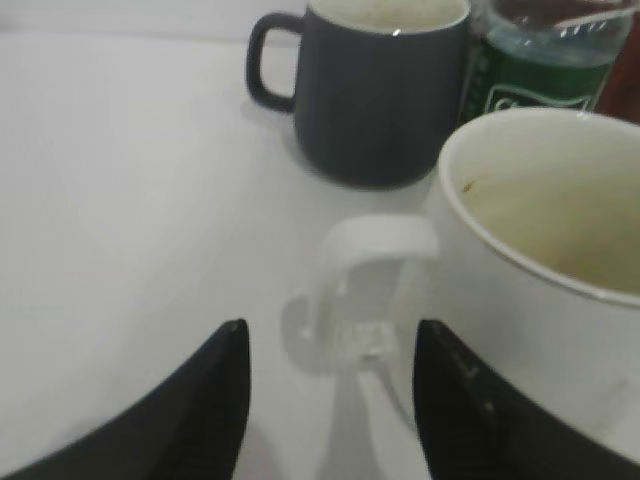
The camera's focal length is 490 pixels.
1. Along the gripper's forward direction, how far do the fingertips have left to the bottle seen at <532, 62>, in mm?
119
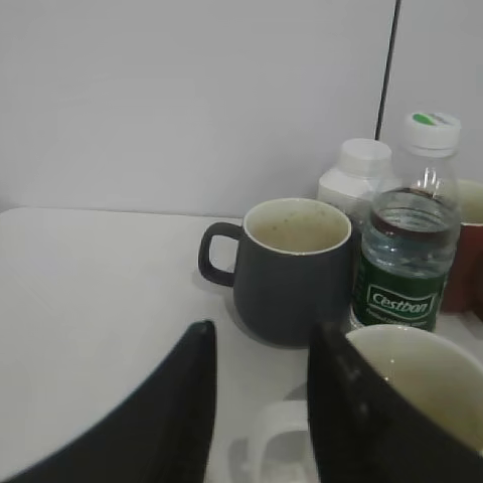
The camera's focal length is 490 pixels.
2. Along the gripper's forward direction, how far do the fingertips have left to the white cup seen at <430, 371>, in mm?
118
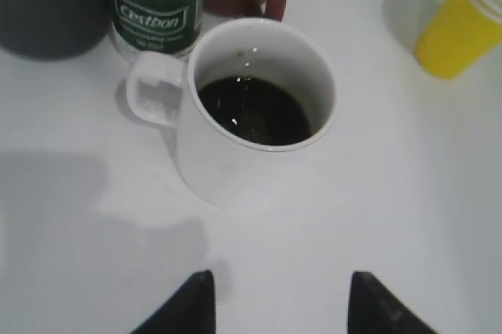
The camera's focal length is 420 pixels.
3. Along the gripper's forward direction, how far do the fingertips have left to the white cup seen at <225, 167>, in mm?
119
